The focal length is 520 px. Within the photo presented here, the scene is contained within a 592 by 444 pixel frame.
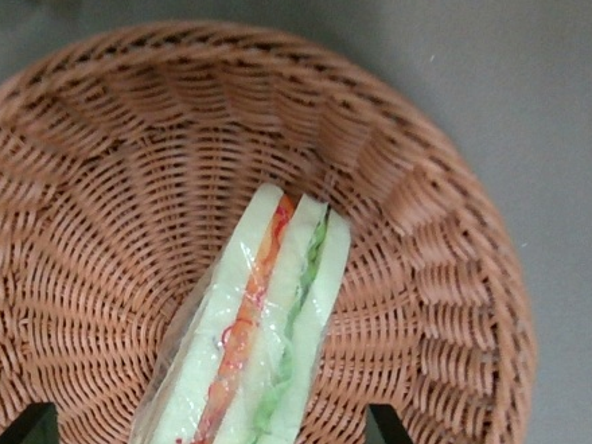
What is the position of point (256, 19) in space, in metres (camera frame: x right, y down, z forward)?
(-0.020, -0.101, 0.263)

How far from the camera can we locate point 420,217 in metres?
0.237

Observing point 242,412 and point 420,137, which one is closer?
point 242,412

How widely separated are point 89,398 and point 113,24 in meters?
0.200

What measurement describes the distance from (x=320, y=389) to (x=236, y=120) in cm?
14.2

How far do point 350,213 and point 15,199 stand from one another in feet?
0.552

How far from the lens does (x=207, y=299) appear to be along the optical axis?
201 mm

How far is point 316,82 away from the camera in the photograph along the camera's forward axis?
21.3 cm

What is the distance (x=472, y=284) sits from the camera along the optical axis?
22.5 centimetres

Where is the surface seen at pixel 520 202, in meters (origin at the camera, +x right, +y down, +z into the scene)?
(0.110, -0.009, 0.267)

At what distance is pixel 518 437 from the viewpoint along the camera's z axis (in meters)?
0.222

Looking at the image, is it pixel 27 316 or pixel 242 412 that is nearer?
pixel 242 412

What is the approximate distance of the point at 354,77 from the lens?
21.3 cm

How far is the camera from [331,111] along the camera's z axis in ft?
0.738

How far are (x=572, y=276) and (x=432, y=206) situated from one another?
97mm

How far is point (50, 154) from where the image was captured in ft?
0.820

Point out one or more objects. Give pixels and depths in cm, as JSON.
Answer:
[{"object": "sandwich", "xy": [245, 385], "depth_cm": 18.1}, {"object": "basket", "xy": [24, 250], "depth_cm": 27.2}]

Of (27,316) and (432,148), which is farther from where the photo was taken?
(27,316)
